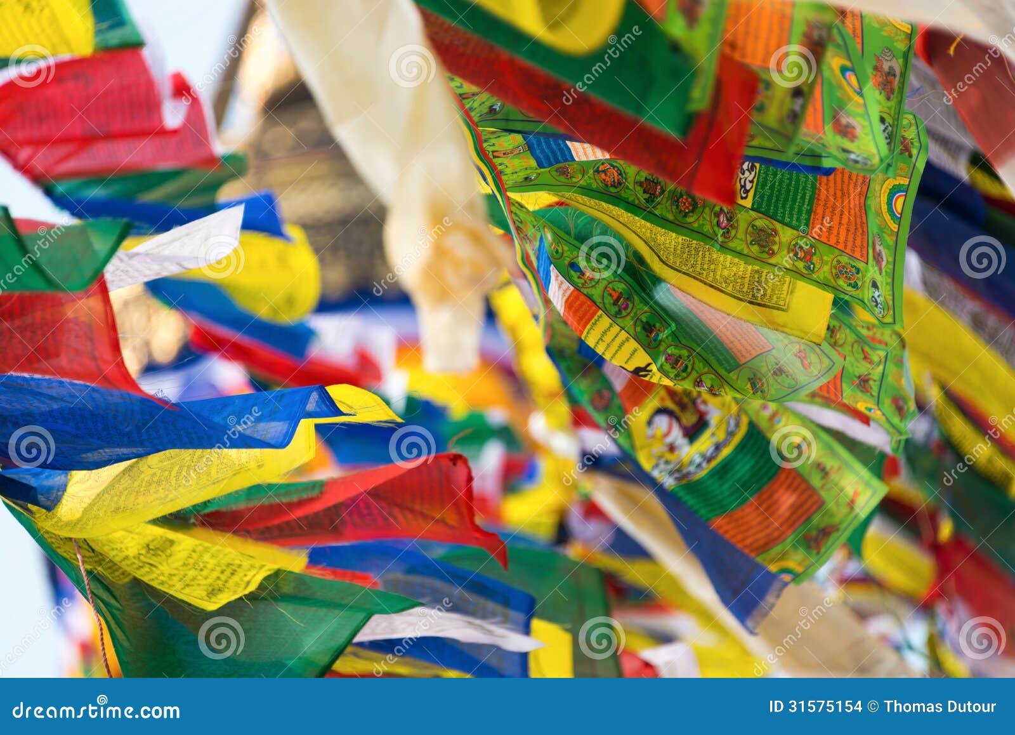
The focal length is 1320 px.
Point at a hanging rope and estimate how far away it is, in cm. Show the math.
Location: (94, 609)
Endpoints: (75, 538), (111, 678)
Size in the image = √((111 − 75)² + (678 − 538)²) = 145 px
Actual size ≈ 12.8 cm
Distance from the camera = focal length × actual size ÷ size in the image = 1320 × 12.8 ÷ 145 = 116.5 cm
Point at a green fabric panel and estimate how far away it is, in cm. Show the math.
Location: (253, 618)
Endpoints: (61, 570), (414, 606)
Size in the image = √((414 − 61)² + (606 − 570)²) = 355 px
Actual size ≈ 31.4 cm
Distance from the camera = focal length × actual size ÷ size in the image = 1320 × 31.4 ÷ 355 = 116.8 cm
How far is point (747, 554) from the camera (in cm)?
130.0
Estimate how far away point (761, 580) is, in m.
1.308
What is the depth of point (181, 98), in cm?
120.9
